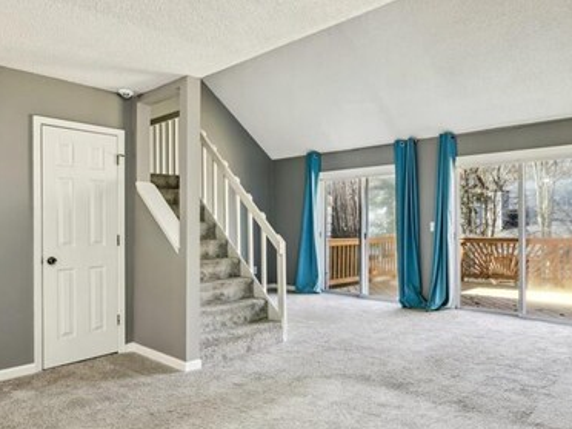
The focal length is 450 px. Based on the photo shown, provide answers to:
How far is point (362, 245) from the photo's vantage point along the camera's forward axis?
278 inches

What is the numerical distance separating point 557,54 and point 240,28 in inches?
123

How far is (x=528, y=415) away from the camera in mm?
2580

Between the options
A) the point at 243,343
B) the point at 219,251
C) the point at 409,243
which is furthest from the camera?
the point at 409,243

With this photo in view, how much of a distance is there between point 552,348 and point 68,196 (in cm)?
458

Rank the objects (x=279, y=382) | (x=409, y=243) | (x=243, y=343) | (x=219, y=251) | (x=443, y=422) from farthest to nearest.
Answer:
(x=409, y=243)
(x=219, y=251)
(x=243, y=343)
(x=279, y=382)
(x=443, y=422)

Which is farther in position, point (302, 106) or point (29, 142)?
point (302, 106)

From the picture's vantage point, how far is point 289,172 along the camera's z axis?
793 centimetres

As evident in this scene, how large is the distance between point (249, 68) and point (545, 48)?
3.80 metres

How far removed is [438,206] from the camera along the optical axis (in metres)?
5.72

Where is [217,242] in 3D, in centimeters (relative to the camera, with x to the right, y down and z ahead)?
(-74, 31, 515)

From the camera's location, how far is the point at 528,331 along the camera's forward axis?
4552mm

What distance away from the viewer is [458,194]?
5.84 m

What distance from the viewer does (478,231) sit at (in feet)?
20.3

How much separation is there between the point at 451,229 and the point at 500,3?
2.84m

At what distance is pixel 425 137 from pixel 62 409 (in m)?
5.06

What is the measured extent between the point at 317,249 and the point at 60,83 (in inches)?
176

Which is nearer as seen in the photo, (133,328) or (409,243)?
(133,328)

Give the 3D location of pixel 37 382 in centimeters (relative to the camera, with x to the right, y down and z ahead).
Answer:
(-184, 127, 362)

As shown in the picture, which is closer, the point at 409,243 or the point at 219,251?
the point at 219,251

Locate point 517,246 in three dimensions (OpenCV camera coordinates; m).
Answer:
(3.12, 0.43, 5.67)

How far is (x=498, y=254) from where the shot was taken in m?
6.23

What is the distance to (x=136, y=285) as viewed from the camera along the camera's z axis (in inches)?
174
